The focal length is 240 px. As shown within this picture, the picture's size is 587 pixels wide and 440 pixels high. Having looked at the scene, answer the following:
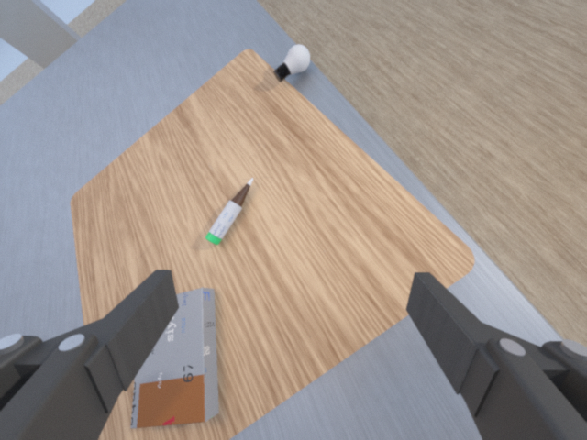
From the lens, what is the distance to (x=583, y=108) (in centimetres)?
81.0

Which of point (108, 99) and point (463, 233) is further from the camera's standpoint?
point (108, 99)

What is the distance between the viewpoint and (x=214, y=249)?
273 mm

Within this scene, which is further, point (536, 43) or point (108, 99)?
point (536, 43)

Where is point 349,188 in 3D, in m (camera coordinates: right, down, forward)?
(0.058, -0.032, 0.242)

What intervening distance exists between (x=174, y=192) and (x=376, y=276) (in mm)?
280

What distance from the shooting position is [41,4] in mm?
1097

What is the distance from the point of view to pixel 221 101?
359 mm

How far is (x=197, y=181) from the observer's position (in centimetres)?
32.0

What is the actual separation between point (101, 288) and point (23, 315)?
16.0 centimetres

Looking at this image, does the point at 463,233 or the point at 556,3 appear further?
the point at 556,3

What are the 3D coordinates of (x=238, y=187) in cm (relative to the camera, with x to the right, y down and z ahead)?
(-6.9, -4.0, 29.2)

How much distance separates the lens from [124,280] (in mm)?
305

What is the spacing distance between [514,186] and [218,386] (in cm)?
104.0

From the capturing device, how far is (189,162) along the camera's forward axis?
33.8cm

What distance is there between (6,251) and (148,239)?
34.4cm

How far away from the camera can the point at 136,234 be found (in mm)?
326
